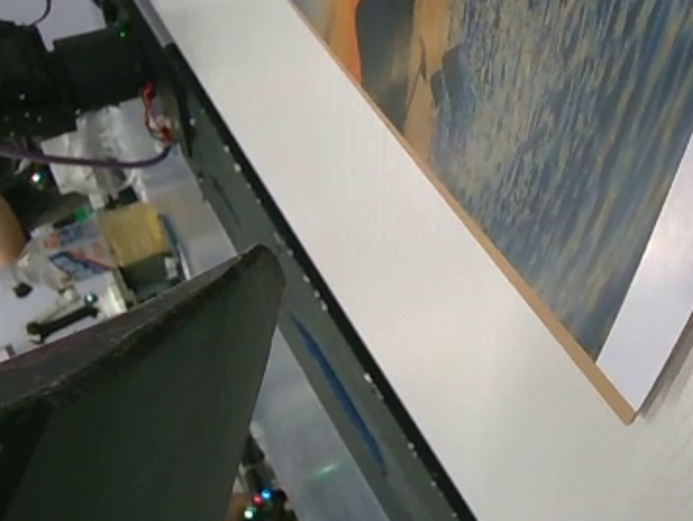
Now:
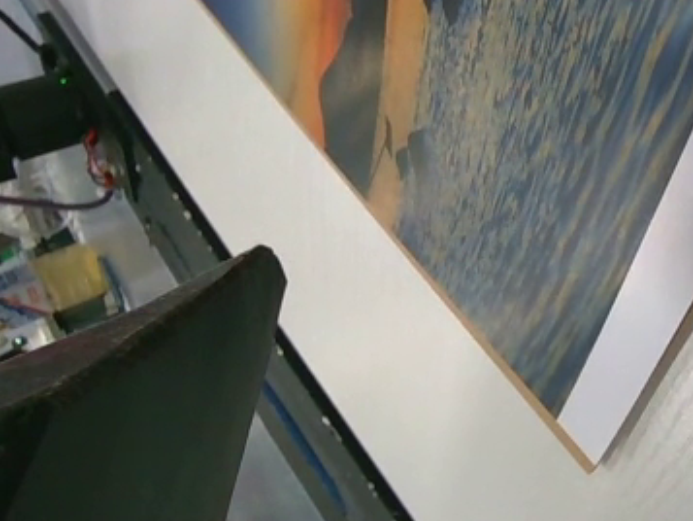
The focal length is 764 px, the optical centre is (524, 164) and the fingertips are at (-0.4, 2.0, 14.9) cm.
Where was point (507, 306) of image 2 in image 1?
[544, 237]
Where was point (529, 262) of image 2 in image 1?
[567, 184]
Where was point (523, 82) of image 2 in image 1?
out of view
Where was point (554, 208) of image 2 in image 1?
[592, 118]
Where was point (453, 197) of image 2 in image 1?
[487, 119]
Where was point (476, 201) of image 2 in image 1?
[511, 120]
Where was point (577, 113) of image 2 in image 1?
[616, 1]
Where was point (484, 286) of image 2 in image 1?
[520, 217]
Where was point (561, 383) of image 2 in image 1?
[600, 321]
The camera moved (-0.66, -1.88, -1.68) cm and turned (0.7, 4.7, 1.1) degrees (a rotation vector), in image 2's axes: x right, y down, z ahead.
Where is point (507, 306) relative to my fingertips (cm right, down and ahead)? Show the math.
Match in image 1: (544, 237)
Lens distortion: small
Corrected for the turn = (544, 237) rotated by (-0.7, -4.7, -1.1) degrees = (483, 247)
Parallax in y = 247 − 306 = -59 px
Pixels from centre = 247 − 164 = 83 px
Depth = (focal length × move down − pixels from centre × move ahead) ÷ parallax = (764 × (-1.88) − 83 × (-1.68)) ÷ (-59) = (-1436.32 − (-139.44)) ÷ (-59) = -1296.88 ÷ (-59) = 22.0 cm
Right of the camera = (x − centre x) × depth ÷ focal length = (507 − 524) × 22.0 ÷ 764 = -0.5 cm
Down from the camera = (y − centre y) × depth ÷ focal length = (306 − 164) × 22.0 ÷ 764 = 4.1 cm
From the fingertips = (right, down, depth) − fingertips = (-0.5, 4.1, 22.0) − (-0.4, 2.0, 14.9) = (-0.1, 2.1, 7.1) cm
Would closing now pinch that exact spot? no
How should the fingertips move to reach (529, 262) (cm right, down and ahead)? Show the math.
Match in image 1: (567, 184)
Lens distortion: small
Corrected for the turn = (567, 184) rotated by (-0.7, -4.7, -1.1) degrees = (505, 193)
Parallax in y = 193 − 262 = -69 px
Pixels from centre = 193 − 164 = 29 px
Depth = (focal length × move down − pixels from centre × move ahead) ÷ parallax = (764 × (-1.88) − 29 × (-1.68)) ÷ (-69) = (-1436.32 − (-48.72)) ÷ (-69) = -1387.6 ÷ (-69) = 20.1 cm
Right of the camera = (x − centre x) × depth ÷ focal length = (529 − 524) × 20.1 ÷ 764 = 0.1 cm
Down from the camera = (y − centre y) × depth ÷ focal length = (262 − 164) × 20.1 ÷ 764 = 2.6 cm
From the fingertips = (right, down, depth) − fingertips = (0.1, 2.6, 20.1) − (-0.4, 2.0, 14.9) = (0.5, 0.6, 5.2) cm
Would closing now pinch that exact spot? no
